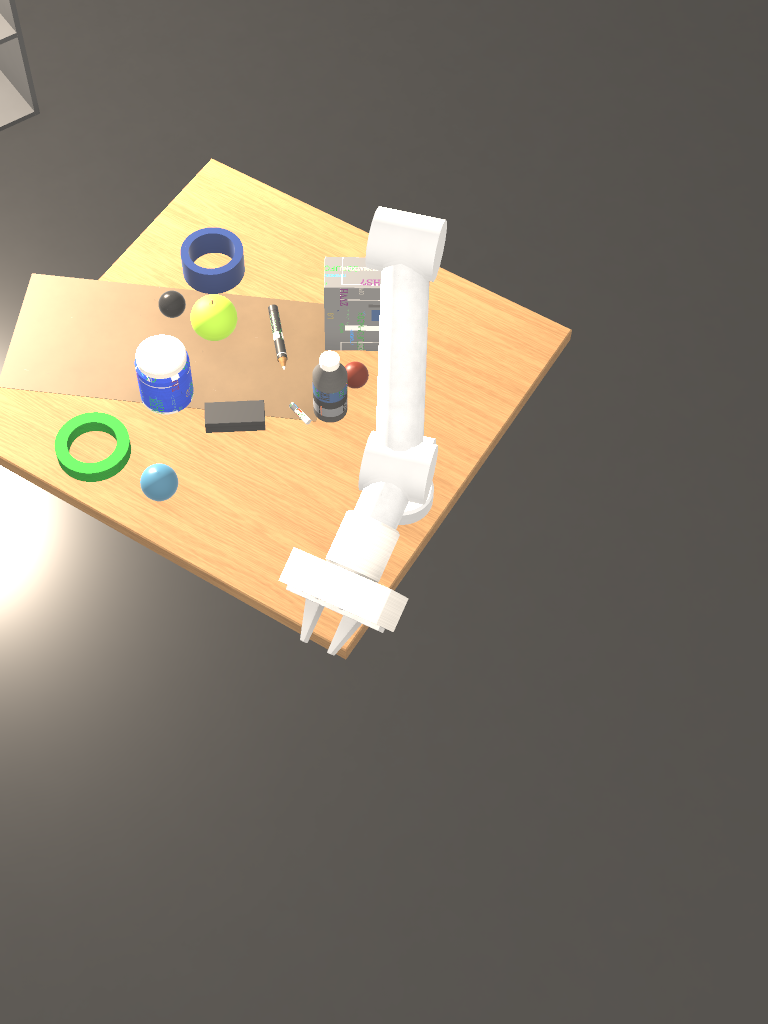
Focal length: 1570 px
is the camera less than 3 m away from the bottle at pixel x=329, y=388
(yes/no)
Yes

distance camera the spot at pixel x=275, y=320
Round it.
Its depth is about 2.5 m.

In three-dimensional space, how far apart are the bottle at pixel x=329, y=388 and the ball at pixel x=172, y=304? Round it.
About 0.3 m, straight-line.

hey which is further back, the spot at pixel x=453, y=904 or the spot at pixel x=392, y=569
The spot at pixel x=453, y=904 is farther.

Tell me the distance between the camera and the ball at pixel x=172, y=304. Round it.
Somewhere near 2.5 m.

